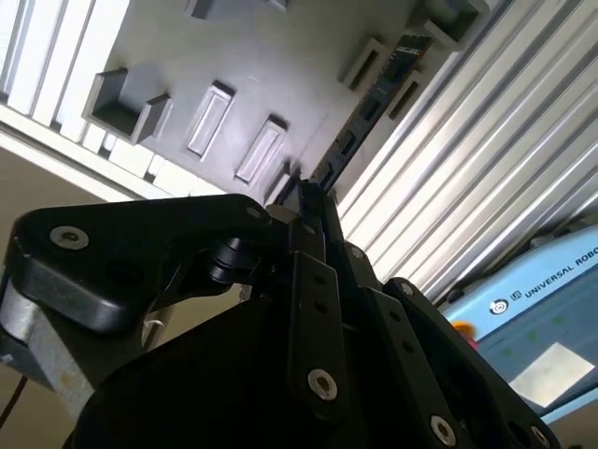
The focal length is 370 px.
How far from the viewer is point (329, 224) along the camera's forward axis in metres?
0.136

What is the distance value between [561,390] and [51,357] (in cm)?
48.9

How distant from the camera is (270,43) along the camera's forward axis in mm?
260

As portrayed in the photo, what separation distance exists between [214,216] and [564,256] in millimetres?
330

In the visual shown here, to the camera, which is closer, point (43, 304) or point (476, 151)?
point (43, 304)

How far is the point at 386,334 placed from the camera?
8.2 cm

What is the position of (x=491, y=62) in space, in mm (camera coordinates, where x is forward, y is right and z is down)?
(274, 144, -121)

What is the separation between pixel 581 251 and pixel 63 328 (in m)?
0.374

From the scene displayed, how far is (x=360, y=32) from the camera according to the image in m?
0.258

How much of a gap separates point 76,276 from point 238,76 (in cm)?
23.6

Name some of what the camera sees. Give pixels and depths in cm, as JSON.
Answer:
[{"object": "ram", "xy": [369, 107], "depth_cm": 15.9}, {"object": "plate", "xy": [281, 76], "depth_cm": 27.0}]

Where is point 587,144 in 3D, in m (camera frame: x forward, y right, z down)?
(0.304, 0.240, -0.066)

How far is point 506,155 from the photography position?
0.307 m

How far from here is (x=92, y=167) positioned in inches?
12.13

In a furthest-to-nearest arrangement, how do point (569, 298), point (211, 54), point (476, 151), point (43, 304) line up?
point (569, 298) → point (476, 151) → point (211, 54) → point (43, 304)

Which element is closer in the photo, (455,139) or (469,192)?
(455,139)

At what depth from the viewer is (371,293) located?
9.7cm

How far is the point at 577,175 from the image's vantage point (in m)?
0.316
